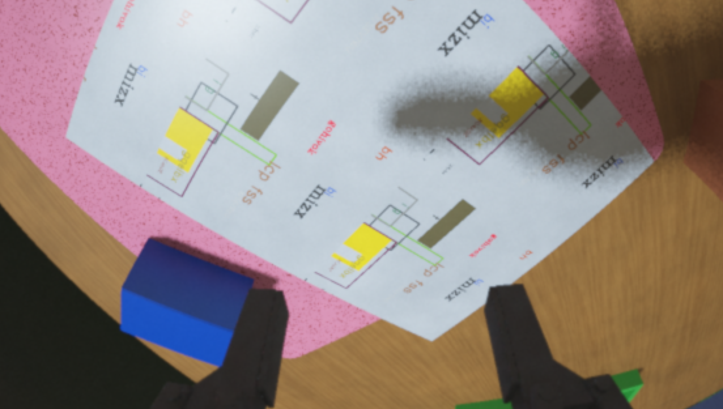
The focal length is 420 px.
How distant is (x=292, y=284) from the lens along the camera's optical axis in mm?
274

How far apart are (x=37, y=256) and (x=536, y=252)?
604 mm

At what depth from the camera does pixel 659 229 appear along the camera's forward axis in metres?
0.247

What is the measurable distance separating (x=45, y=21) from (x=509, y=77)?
0.250 metres

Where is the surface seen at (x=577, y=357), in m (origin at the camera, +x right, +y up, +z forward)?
(0.204, -0.149, 0.341)

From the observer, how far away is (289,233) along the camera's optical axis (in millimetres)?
247

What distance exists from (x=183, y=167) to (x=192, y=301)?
80mm

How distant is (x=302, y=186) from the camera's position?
0.744 ft

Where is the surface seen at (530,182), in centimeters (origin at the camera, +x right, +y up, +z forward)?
(9.6, 1.2, 22.4)

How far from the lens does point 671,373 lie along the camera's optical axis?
0.391 m

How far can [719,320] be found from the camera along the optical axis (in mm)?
331

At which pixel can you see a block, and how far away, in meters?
(182, 302), 0.229 meters

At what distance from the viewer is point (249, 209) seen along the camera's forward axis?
0.237m

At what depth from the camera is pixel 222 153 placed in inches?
8.46

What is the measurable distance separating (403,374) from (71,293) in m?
0.477
